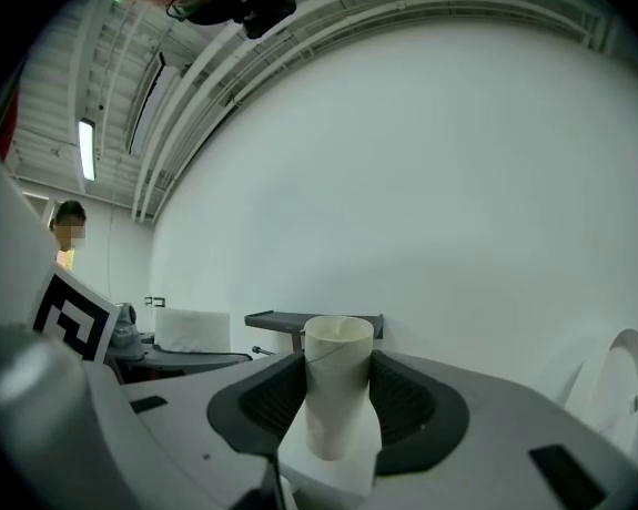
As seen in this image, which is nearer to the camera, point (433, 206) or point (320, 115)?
point (433, 206)

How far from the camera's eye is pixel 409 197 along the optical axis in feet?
0.956

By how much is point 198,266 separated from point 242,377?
956mm

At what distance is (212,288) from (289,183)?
54.3 cm

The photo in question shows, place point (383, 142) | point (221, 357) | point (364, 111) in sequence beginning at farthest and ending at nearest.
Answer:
point (364, 111)
point (383, 142)
point (221, 357)

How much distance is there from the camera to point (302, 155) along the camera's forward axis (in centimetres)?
49.0

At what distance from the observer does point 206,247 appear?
30.07 inches

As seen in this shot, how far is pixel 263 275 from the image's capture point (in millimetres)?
480

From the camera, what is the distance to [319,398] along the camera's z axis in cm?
8.9

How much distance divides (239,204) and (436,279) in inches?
27.83

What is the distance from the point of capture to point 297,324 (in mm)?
278

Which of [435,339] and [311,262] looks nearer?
[435,339]

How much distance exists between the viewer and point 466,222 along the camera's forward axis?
0.745 ft

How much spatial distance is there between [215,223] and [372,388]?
88.4cm

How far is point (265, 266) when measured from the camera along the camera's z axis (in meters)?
0.480

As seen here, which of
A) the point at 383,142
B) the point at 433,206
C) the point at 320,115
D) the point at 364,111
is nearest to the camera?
the point at 433,206

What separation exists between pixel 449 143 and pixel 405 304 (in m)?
0.350

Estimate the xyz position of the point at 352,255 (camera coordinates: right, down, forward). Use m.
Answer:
(0.068, 0.001, 0.337)

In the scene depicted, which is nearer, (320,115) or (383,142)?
(383,142)

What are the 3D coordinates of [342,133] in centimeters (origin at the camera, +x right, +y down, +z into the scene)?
(6.0, -34.8, 42.1)

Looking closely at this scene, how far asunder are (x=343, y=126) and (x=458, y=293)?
0.513 m

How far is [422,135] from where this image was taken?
295mm

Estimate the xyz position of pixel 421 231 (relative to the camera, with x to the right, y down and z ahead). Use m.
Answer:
(0.183, -0.045, 0.270)
